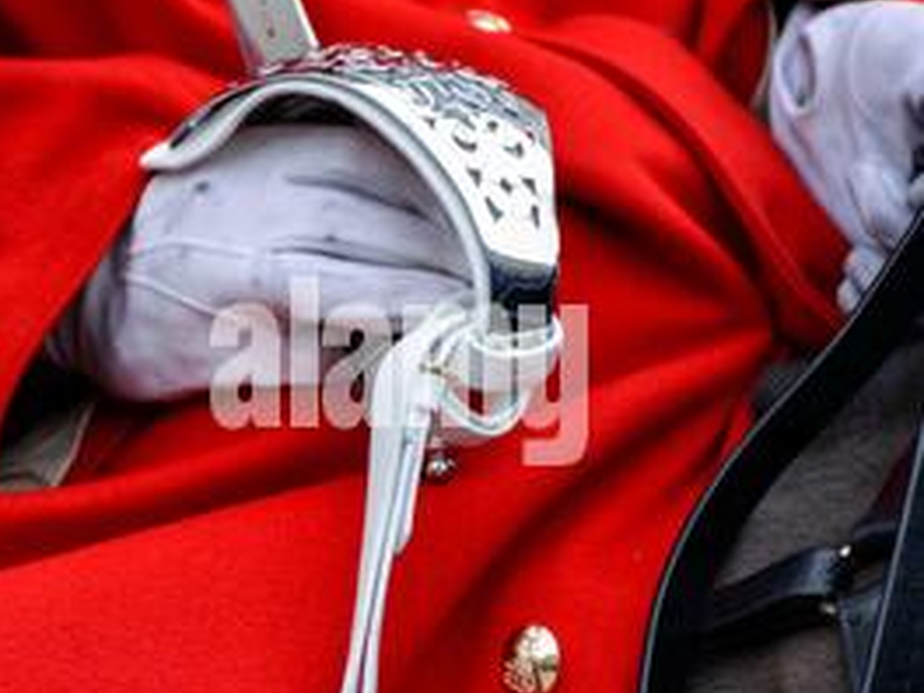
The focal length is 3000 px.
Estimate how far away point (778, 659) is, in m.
0.895
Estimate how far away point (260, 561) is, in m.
0.912
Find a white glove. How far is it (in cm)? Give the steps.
Pixel: (260, 257)
Opposite edges: (50, 341), (428, 190)
Apparent size = sqrt((428 - 50)^2 + (341 - 190)^2) = 407 px
Actual size: about 12.9 cm
Distance from the camera = focal length * actual size / apparent size = 3000 * 12.9 / 407 = 95.1 cm
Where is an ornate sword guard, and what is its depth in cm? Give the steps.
Pixel: (435, 141)
Opposite edges: (260, 71), (558, 232)
Apparent size = sqrt((558 - 260)^2 + (232 - 71)^2) = 339 px
Actual size: about 10.2 cm
Distance from the camera = focal length * actual size / apparent size = 3000 * 10.2 / 339 = 90.3 cm
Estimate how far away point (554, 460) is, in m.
0.940
